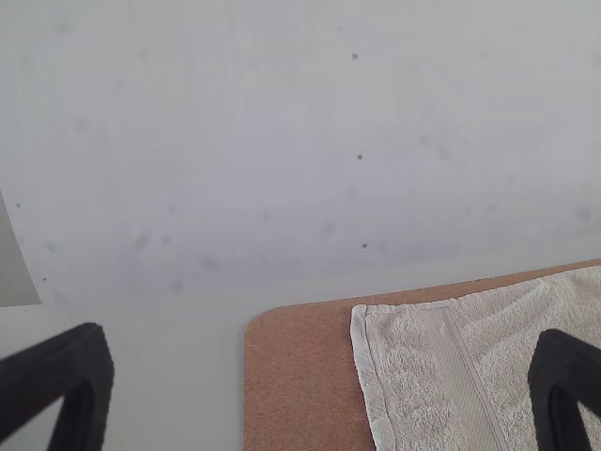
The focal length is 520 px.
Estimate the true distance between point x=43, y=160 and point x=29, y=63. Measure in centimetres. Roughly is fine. 16 cm
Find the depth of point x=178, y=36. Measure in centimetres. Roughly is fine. 62 cm
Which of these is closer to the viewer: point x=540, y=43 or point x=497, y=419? point x=497, y=419
